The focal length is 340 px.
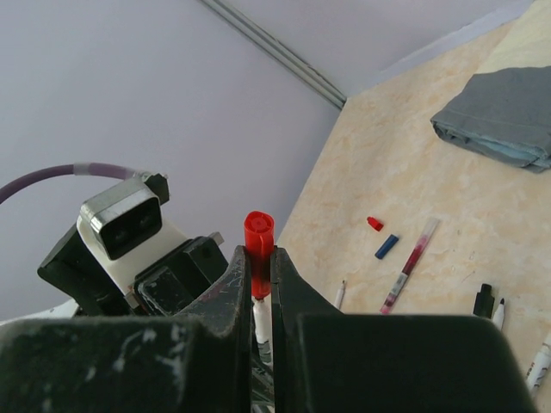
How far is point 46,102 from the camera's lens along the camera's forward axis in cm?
69.6

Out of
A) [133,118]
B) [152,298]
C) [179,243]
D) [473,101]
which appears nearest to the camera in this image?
[152,298]

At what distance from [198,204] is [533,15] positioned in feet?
2.285

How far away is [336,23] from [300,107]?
9.44 inches

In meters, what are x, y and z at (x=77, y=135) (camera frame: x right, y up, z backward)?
(-0.427, 0.159, -0.719)

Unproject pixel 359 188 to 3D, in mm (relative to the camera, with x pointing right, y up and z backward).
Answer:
(159, 39, -640)

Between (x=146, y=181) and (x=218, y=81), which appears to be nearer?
(x=146, y=181)

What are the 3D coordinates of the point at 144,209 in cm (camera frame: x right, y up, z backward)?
(-8.3, 0.0, -21.3)

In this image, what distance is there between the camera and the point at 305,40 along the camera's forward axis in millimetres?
830

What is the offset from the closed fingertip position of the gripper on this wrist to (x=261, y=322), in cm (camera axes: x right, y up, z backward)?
(-0.4, -3.8, -2.5)

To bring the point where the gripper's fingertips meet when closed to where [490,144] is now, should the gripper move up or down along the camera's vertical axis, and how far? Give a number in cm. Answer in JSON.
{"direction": "up", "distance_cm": 10.1}

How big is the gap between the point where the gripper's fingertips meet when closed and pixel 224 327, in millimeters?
81

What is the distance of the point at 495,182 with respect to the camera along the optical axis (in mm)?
397

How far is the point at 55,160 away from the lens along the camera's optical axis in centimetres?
70.4

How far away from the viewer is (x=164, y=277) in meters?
0.215

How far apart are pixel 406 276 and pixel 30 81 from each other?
0.800 metres

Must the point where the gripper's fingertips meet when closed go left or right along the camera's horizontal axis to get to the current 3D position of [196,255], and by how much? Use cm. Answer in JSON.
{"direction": "left", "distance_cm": 5.0}

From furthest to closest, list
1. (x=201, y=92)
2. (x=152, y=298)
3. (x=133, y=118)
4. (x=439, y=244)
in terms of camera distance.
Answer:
1. (x=201, y=92)
2. (x=133, y=118)
3. (x=439, y=244)
4. (x=152, y=298)

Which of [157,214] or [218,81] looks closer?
[157,214]

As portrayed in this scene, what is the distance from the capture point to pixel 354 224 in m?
0.597

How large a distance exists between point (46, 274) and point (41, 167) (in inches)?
21.02

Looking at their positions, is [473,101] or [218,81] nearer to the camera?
[473,101]

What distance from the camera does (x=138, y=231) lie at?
22.2 centimetres

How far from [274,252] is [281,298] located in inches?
2.05

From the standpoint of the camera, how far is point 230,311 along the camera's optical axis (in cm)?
8.2

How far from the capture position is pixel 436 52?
0.652 m

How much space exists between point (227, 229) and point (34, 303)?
0.436 meters
